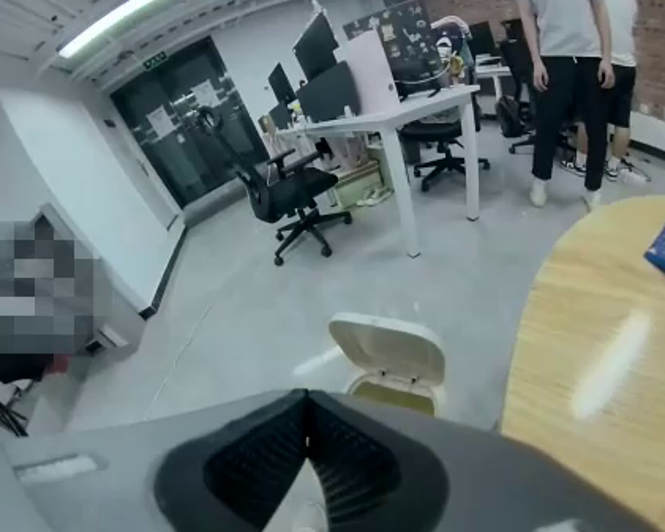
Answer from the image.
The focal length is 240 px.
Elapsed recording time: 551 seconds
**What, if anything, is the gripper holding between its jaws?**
It appears to be holding a small whitish object at the bottom edge of the view.

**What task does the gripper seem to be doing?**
It seems to be dropping something into an open bin.

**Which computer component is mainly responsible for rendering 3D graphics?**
The GPU (graphics card)

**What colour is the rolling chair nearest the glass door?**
Black

**In terms of distance from the camera, does the surface at [381, 374] exceed the surface at [473, 397]? Return a boolean.**
false

**Tell me the distance between the camera and the surface at [409, 247]. Use centimeters.**
129.9

**Report the depth value at the surface at [370, 330]. Use centimeters.**
32.9

**I'd like the distance from the camera to the trash bin seen at [387, 359]. Use centimeters.**
41.3

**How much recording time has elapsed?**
551 seconds

